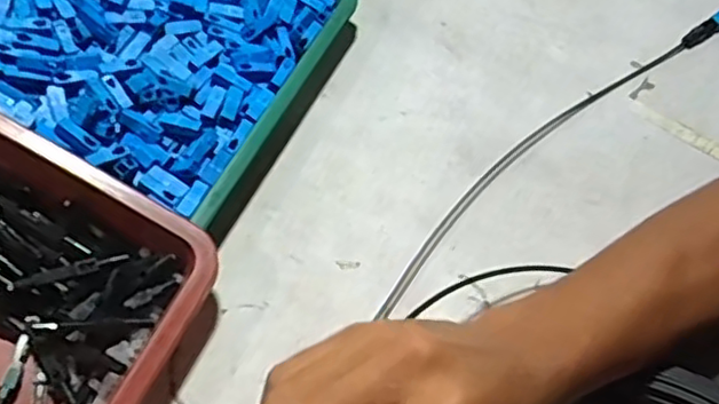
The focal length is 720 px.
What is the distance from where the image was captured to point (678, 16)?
514 millimetres

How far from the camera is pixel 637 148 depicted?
45.1 centimetres

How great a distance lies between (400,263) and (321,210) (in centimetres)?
6.3

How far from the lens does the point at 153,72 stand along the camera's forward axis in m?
0.46

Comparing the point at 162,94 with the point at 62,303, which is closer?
the point at 62,303

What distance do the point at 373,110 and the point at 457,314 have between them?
0.527 feet

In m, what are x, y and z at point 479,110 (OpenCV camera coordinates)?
(0.081, -0.062, 0.482)

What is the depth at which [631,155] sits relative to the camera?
0.45 m

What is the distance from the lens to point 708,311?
319 mm

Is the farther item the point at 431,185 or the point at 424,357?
the point at 431,185

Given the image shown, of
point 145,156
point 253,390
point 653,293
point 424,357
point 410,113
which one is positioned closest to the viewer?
point 424,357

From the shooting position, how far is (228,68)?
476 millimetres

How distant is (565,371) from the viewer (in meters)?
0.29

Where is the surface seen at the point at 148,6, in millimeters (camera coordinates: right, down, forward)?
(-138, -128, 484)

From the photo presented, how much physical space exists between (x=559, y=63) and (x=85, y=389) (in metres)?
0.36

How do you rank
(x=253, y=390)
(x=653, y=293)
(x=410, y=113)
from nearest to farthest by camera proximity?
(x=653, y=293), (x=253, y=390), (x=410, y=113)

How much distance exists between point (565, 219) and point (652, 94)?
118 millimetres

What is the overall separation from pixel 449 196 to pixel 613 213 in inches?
3.94

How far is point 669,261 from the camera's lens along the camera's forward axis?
0.33 m

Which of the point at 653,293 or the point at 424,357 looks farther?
the point at 653,293

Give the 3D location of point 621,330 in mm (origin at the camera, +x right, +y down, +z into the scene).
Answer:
(115, 56, 306)

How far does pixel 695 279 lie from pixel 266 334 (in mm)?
224

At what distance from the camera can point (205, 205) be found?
0.42 meters
